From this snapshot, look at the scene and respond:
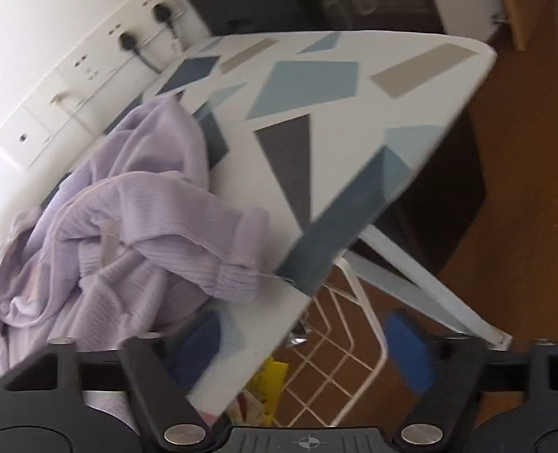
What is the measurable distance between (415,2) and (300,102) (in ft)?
1.515

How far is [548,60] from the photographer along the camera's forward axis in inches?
48.53

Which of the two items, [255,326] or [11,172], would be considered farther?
[11,172]

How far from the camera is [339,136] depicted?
1.028 ft

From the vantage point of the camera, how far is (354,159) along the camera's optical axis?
28.9cm

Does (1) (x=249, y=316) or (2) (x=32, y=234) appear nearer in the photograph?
(1) (x=249, y=316)

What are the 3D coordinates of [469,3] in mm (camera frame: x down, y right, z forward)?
(-829, 696, 1213)

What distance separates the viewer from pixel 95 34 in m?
0.637

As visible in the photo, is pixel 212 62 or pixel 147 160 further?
pixel 212 62

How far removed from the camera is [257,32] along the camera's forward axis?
620 mm

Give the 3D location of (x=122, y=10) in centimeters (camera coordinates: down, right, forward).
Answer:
(-40.5, -30.1, 64.7)

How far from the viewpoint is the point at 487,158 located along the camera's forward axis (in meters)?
1.141

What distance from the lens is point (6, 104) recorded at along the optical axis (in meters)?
0.581

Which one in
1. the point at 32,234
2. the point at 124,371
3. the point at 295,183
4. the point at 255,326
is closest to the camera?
the point at 124,371

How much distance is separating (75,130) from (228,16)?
0.349 metres

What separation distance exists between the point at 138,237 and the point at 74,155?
56.3 centimetres

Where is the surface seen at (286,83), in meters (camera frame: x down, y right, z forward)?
(-0.156, 0.007, 0.424)

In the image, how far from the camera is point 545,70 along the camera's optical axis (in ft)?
3.984

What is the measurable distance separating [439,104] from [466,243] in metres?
0.853

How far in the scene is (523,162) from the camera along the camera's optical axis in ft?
3.483

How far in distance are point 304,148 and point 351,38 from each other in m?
0.182

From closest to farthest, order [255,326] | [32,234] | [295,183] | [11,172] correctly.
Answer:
[255,326]
[295,183]
[32,234]
[11,172]

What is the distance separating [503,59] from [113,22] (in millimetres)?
1452
